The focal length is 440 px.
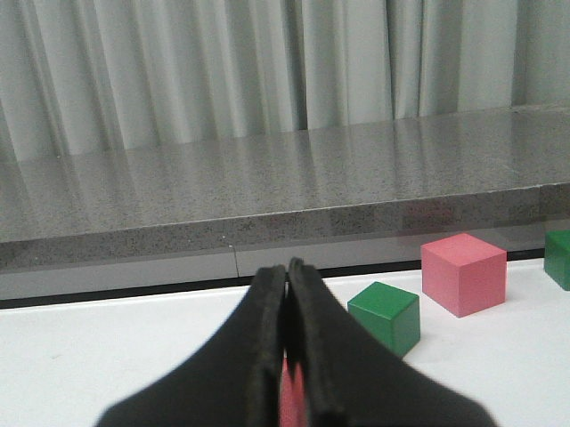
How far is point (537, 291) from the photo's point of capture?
1.596ft

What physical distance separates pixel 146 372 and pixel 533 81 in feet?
3.750

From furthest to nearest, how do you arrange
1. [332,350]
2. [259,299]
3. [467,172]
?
[467,172] → [259,299] → [332,350]

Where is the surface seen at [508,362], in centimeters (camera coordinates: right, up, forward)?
(19.8, -15.0, 39.1)

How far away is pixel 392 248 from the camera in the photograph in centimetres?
56.4

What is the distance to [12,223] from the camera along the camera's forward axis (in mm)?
640

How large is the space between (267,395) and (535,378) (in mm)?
390

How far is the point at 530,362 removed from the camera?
0.387 m

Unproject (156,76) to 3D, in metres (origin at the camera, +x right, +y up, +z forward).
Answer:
(-0.329, 0.300, 1.116)

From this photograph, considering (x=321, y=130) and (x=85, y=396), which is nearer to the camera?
(x=85, y=396)

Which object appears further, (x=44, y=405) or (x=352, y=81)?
(x=352, y=81)

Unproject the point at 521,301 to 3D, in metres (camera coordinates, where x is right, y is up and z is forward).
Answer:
(0.253, -0.115, 0.473)

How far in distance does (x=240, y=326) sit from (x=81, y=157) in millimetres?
1191

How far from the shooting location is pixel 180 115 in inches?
44.40

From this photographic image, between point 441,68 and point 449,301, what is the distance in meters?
0.800

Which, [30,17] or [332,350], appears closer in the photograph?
[332,350]

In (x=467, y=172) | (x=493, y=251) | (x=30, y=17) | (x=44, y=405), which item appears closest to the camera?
(x=44, y=405)

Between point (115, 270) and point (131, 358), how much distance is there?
0.152 m

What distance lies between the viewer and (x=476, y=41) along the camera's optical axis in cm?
110.6

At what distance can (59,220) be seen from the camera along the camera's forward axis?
0.631 metres

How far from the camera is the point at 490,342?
0.419 metres

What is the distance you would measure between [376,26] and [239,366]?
1.099m

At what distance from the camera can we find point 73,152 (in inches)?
45.50
